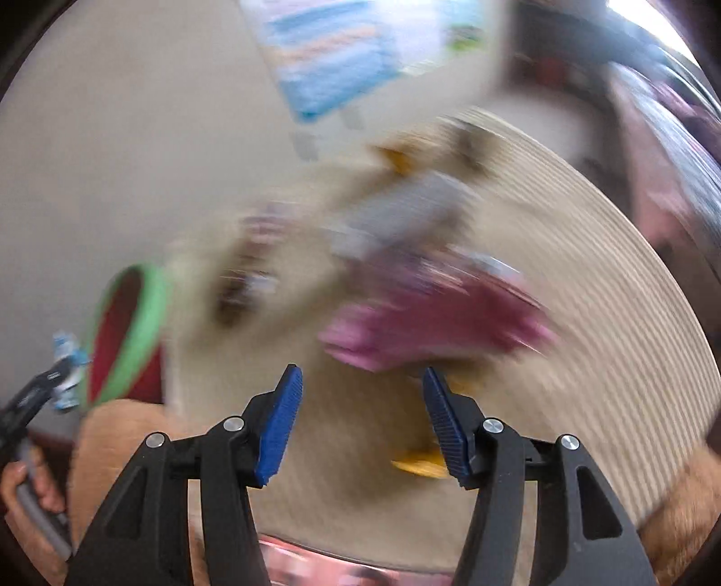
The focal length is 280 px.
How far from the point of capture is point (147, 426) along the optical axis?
17.1 centimetres

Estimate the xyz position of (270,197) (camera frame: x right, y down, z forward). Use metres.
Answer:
(-0.118, -0.139, 0.329)

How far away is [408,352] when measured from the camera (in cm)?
16.4

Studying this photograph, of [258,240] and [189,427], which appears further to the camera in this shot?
[258,240]

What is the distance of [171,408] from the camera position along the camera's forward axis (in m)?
0.213

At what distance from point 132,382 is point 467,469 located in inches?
12.56

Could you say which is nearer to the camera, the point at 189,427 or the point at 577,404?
the point at 577,404

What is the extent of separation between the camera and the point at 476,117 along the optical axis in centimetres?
32.8

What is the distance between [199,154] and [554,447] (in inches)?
24.10

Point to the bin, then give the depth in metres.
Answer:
[135,324], 0.229 metres

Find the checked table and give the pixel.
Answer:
[608, 315]

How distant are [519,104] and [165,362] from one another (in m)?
1.951

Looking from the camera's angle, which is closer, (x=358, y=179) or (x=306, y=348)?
(x=306, y=348)

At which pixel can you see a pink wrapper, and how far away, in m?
(432,324), 0.161 m

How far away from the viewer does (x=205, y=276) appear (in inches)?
11.39

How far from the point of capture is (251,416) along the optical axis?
0.082m

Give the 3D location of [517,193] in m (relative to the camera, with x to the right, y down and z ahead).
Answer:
(0.164, -0.117, 0.241)

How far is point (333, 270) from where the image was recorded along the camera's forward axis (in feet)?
0.806

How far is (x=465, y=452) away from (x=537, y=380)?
133 mm

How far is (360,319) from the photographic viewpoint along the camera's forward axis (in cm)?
17.1
